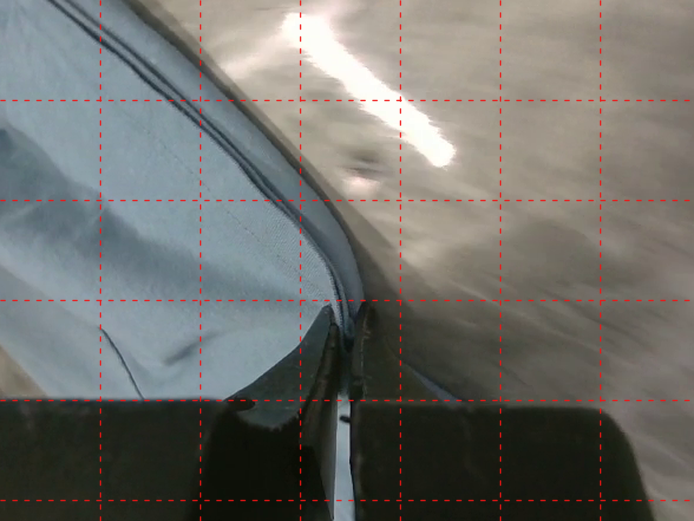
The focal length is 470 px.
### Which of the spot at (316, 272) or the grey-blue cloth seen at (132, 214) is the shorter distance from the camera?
The spot at (316, 272)

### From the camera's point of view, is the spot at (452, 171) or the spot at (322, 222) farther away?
The spot at (322, 222)

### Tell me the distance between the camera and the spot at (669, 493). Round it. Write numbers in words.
Five inches

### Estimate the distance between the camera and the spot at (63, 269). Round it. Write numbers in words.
Eight inches

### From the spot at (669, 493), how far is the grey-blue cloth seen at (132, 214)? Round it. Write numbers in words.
Eight inches

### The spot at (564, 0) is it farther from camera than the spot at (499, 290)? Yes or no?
No

